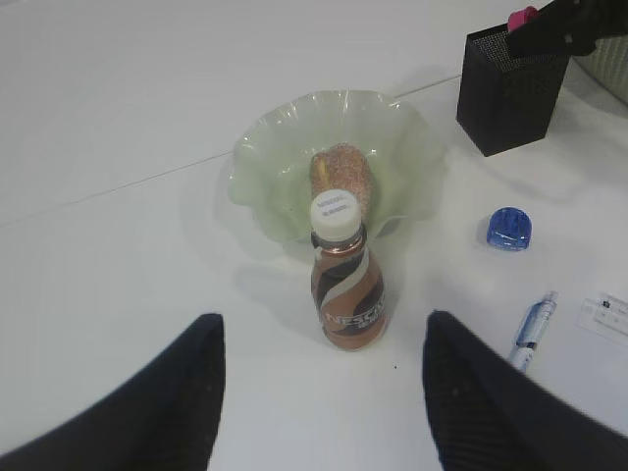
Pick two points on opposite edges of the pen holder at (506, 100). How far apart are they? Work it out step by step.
Actual span ≈ 9.4 cm
Opposite edges: (462, 80), (553, 108)
Span in the image = √((553 − 462)² + (108 − 80)²) = 95 px
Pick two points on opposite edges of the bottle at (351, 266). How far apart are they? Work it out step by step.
Actual span ≈ 4.6 cm
Opposite edges: (312, 278), (375, 260)
Span in the image = √((375 − 312)² + (278 − 260)²) = 66 px
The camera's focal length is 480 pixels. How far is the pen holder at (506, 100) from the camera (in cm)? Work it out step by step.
Distance from the camera = focal length × actual span ÷ span in the image = 480 × 9.4 ÷ 95 = 47.5 cm
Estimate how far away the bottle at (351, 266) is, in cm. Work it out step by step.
Distance from the camera = focal length × actual span ÷ span in the image = 480 × 4.6 ÷ 66 = 33.5 cm
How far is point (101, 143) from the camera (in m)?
0.636
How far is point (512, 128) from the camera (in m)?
0.501
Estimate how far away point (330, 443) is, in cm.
37.0
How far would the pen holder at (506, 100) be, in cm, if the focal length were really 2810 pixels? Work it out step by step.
Distance from the camera = focal length × actual span ÷ span in the image = 2810 × 9.4 ÷ 95 = 278.0 cm
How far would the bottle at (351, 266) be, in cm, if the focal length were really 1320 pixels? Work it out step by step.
Distance from the camera = focal length × actual span ÷ span in the image = 1320 × 4.6 ÷ 66 = 92.0 cm
